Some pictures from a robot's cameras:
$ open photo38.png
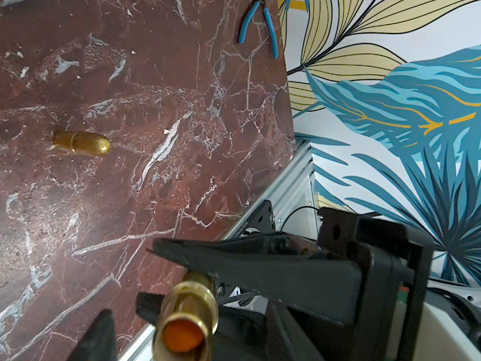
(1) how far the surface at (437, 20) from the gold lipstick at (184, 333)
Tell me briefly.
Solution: Around 63.4 cm.
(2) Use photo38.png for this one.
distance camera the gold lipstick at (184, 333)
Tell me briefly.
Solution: The camera is 10.3 cm from the gold lipstick at (184, 333).
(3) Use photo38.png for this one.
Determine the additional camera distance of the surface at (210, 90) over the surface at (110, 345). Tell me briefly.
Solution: It's 37.9 cm farther away.
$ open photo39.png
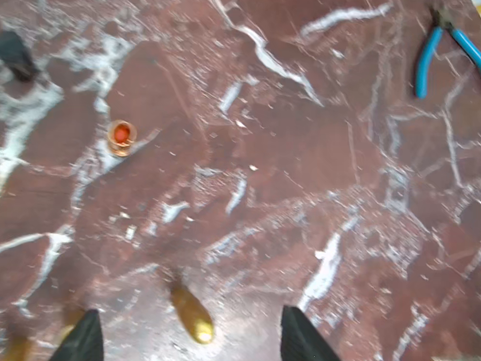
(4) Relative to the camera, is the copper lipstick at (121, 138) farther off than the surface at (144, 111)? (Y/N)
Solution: N
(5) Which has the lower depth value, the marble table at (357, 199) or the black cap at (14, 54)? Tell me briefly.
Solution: The nearer one is the black cap.
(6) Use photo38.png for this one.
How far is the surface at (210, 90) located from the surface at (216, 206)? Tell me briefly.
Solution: 16.9 cm or so.
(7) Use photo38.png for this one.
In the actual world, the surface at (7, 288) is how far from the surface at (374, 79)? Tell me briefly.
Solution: Around 65.3 cm, point to point.
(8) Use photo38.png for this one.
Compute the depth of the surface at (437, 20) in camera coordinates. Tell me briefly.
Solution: 55.7 cm, roughly.
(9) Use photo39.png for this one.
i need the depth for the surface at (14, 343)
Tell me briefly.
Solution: 23.3 cm from the camera.
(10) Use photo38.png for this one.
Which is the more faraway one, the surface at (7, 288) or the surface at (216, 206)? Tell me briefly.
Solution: The surface at (216, 206) lies farther out.
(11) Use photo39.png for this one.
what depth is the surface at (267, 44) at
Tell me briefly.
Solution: 32.5 cm or so.
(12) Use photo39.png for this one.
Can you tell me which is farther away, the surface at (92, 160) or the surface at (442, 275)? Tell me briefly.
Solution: The surface at (442, 275) is farther.
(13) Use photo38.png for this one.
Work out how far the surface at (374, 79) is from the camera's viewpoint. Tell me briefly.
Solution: Looks like 65.1 cm.
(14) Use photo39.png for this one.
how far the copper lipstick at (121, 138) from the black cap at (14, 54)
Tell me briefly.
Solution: Close to 9.4 cm.
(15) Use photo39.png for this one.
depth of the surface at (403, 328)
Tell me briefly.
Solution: Maybe 37.1 cm.
